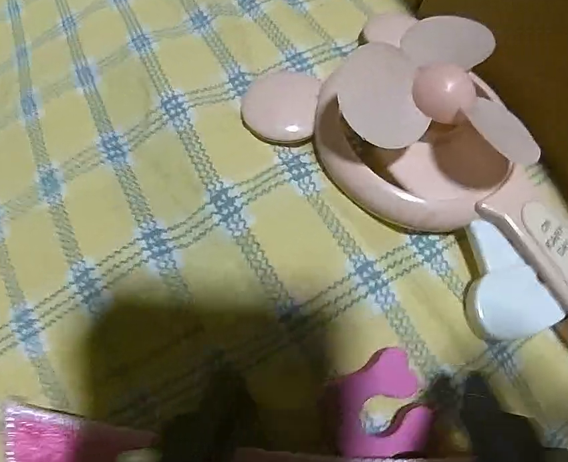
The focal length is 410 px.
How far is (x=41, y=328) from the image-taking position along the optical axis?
128 millimetres

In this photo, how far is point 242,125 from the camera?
158 mm

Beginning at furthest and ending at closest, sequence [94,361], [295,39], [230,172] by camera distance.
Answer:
[295,39], [230,172], [94,361]

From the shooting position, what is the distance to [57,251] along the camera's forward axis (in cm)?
13.8

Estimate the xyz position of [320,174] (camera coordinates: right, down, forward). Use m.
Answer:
(0.013, -0.021, 0.151)

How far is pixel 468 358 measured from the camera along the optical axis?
0.13 m

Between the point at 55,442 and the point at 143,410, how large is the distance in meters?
0.03

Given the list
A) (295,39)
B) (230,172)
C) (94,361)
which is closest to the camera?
(94,361)

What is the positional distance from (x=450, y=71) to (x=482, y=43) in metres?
0.02

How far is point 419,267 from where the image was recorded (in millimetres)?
141

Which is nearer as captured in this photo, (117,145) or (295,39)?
(117,145)

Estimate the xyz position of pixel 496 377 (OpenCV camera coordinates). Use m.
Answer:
(0.076, 0.052, 0.127)

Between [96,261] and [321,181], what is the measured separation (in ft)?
0.28

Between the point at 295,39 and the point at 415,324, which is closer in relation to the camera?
the point at 415,324

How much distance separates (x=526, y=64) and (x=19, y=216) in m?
0.22

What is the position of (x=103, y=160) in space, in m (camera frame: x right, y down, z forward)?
(-0.072, -0.029, 0.151)

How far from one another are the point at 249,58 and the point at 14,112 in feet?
0.37

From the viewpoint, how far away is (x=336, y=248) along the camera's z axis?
14.2cm

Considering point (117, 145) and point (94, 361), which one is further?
point (117, 145)

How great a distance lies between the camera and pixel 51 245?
0.454ft

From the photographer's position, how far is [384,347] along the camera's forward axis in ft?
0.43

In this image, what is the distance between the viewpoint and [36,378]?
4.78 inches

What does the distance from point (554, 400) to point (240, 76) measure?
0.18m
